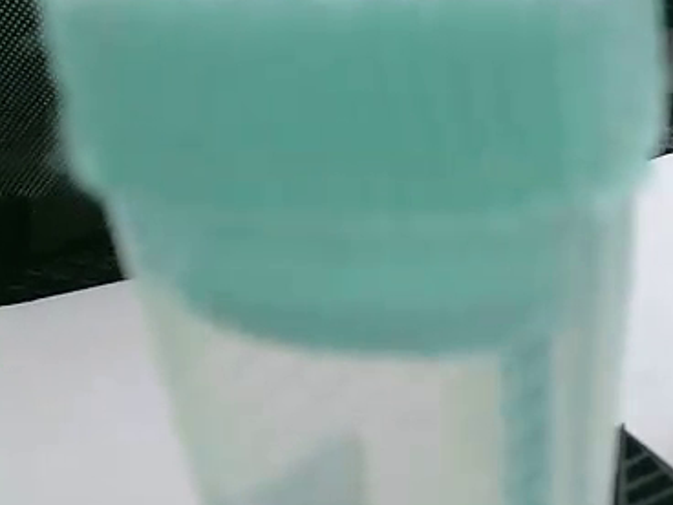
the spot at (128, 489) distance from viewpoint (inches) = 13.0
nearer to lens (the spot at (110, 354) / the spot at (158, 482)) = spot at (158, 482)
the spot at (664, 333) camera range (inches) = 13.4
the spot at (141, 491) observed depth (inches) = 12.9
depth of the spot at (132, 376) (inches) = 15.8
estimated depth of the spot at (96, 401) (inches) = 15.3
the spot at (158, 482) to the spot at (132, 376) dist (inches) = 3.2
